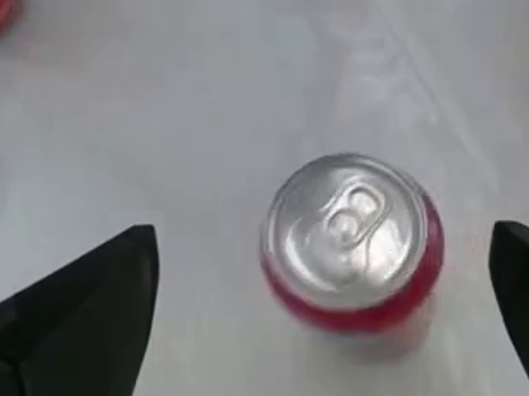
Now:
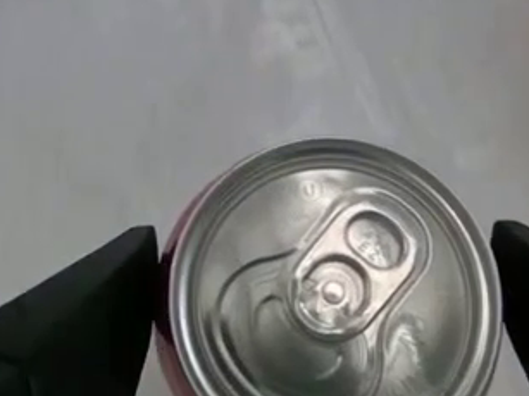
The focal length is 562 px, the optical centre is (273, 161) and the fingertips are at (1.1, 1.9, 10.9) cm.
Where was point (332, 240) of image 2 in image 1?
[341, 202]
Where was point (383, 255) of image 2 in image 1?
[368, 207]
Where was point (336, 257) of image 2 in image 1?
[344, 210]
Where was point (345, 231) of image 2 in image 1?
[348, 198]
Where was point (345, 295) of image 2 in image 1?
[350, 227]
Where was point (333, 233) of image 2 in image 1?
[342, 199]
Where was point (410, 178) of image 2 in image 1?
[381, 168]
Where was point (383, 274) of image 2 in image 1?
[368, 216]
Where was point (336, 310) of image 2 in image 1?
[346, 234]
